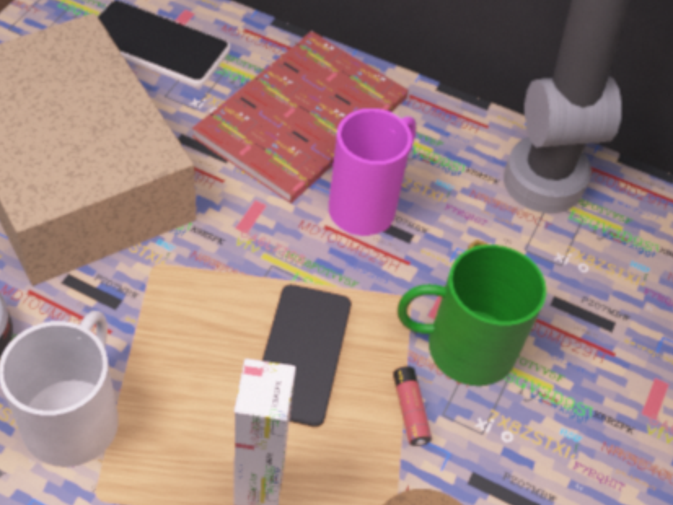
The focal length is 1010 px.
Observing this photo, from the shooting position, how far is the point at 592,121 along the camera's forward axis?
37.72 inches

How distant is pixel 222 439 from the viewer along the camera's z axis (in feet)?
2.844

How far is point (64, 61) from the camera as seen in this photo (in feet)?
3.285

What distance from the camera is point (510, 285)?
91.6 centimetres

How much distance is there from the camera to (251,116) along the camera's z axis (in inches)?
42.39

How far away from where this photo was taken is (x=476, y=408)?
90.8 centimetres

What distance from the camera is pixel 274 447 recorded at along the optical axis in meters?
0.717

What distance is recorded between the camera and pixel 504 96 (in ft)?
3.897

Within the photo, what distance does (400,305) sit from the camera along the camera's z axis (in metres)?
0.890
